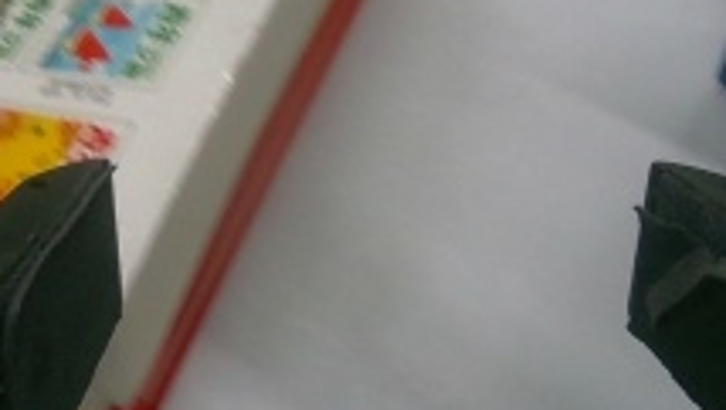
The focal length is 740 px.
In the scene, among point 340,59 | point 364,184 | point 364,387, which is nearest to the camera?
point 364,387

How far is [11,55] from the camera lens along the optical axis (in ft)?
0.565

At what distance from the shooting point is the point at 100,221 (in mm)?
88

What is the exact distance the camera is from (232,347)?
0.572ft

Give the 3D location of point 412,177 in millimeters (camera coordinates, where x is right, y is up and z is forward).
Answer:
(13, 7, 195)

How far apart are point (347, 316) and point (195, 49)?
72 millimetres

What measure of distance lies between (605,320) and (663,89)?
7.0 centimetres

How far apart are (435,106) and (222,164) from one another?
70mm

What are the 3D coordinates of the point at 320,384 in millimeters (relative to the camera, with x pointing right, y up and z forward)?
(-10, -40, 167)

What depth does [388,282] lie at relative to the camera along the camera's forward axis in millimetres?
179

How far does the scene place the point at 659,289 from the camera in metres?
0.096

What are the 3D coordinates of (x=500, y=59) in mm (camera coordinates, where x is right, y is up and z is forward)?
(39, 42, 214)

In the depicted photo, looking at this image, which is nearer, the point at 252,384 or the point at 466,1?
the point at 252,384

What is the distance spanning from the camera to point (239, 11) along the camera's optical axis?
16.9 cm

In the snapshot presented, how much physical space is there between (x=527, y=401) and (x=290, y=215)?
7.3 centimetres

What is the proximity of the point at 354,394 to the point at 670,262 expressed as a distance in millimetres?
88

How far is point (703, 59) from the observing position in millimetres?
205

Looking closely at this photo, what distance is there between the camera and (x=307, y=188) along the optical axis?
19.7cm

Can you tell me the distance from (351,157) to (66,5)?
0.084 meters

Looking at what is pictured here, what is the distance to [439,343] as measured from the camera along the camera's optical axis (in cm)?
16.9

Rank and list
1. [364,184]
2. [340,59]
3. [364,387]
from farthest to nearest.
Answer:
[340,59] → [364,184] → [364,387]
